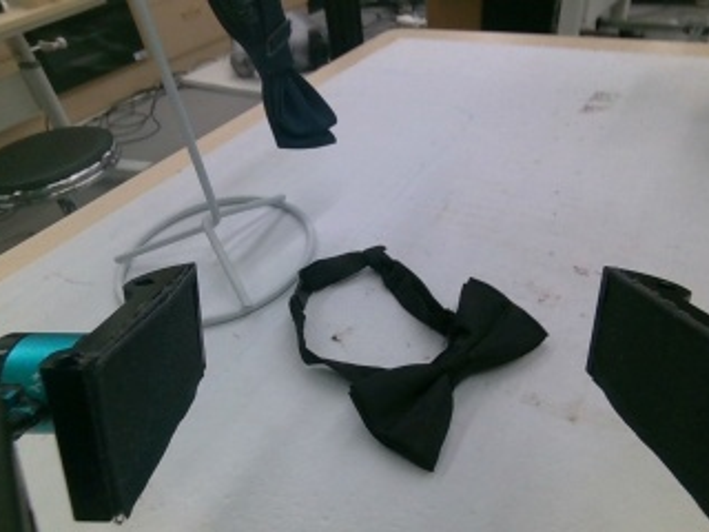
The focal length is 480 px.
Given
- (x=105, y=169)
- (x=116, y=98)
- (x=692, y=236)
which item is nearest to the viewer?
(x=692, y=236)

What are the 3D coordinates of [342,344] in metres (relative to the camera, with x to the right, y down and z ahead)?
(-0.007, 0.042, 0.257)

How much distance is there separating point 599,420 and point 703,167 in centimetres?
24.1

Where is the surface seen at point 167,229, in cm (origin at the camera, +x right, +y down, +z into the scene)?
(-14.3, -2.8, 36.5)

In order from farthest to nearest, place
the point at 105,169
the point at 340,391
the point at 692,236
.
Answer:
the point at 105,169, the point at 692,236, the point at 340,391

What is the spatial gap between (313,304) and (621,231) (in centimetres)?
19.7

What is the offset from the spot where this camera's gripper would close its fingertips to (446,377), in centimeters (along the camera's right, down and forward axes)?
(3.3, 4.3, 10.3)

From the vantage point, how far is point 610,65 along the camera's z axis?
1.649 feet

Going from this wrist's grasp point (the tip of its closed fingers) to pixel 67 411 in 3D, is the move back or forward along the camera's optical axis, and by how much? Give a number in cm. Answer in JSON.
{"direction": "back", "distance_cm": 5.5}

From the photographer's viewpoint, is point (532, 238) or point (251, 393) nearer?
point (251, 393)

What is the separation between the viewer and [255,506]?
19.7 centimetres

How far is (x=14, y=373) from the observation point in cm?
6.5

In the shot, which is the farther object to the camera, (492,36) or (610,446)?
(492,36)

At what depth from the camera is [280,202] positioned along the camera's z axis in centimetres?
36.8

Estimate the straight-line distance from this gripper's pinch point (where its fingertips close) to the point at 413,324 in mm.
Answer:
153

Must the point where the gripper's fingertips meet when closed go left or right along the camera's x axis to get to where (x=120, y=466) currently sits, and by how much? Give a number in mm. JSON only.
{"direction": "left", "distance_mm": 39}

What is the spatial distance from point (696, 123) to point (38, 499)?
508 millimetres

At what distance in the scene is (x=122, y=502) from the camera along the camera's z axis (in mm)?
64

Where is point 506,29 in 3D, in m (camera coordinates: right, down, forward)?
(0.644, -1.004, 2.043)

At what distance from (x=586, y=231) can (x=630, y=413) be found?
244mm

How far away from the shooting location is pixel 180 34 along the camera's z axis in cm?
271.9

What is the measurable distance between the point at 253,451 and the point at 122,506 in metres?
0.162

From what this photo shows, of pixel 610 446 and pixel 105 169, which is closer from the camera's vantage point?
pixel 610 446

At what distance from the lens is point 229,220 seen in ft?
1.188

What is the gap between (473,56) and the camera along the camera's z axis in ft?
1.871

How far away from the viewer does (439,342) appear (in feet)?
0.824

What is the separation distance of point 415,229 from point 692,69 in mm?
366
